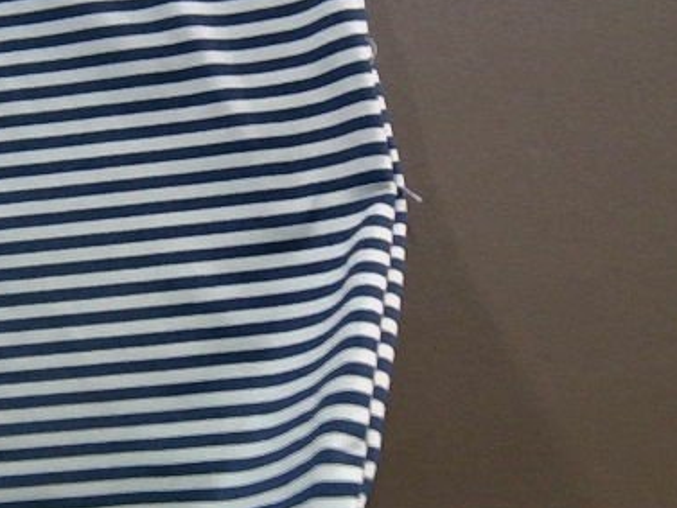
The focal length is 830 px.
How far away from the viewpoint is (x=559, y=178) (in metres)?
0.208

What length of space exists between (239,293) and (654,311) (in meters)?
0.100

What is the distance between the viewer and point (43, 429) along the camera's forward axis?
0.201 m

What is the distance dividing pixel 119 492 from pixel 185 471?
0.018 m

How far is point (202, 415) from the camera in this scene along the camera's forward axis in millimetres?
199

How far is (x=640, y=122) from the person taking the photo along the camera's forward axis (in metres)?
0.209

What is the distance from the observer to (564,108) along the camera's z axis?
8.22 inches

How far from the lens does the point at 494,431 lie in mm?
205

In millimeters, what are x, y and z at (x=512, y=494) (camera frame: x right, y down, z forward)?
(41, 58, 204)

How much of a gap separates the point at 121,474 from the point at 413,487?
2.79 inches

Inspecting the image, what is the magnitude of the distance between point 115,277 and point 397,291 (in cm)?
7.0

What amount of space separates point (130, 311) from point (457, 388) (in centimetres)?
8.2

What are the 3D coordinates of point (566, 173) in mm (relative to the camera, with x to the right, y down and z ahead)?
(55, -20, 208)

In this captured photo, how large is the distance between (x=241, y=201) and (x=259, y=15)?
0.159 ft

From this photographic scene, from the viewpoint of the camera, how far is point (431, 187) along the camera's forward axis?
0.207m

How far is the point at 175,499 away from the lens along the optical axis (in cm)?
19.5

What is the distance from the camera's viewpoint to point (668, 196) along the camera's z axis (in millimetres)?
209

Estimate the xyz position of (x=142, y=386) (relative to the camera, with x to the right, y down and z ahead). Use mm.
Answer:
(-48, 33, 201)
